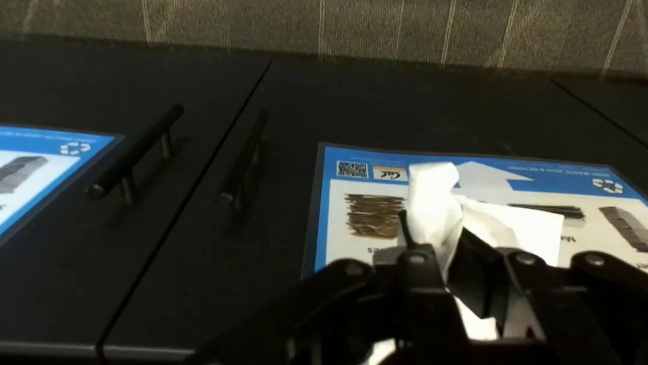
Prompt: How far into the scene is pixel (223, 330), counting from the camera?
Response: Approx. 0.228 m

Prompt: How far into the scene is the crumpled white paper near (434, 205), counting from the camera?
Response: Approx. 0.156 m

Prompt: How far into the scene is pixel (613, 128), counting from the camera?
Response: Approx. 0.529 m

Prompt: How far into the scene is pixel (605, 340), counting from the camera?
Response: Approx. 0.085 m

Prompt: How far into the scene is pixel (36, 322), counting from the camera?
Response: Approx. 0.228 m

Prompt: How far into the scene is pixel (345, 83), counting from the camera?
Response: Approx. 0.632 m

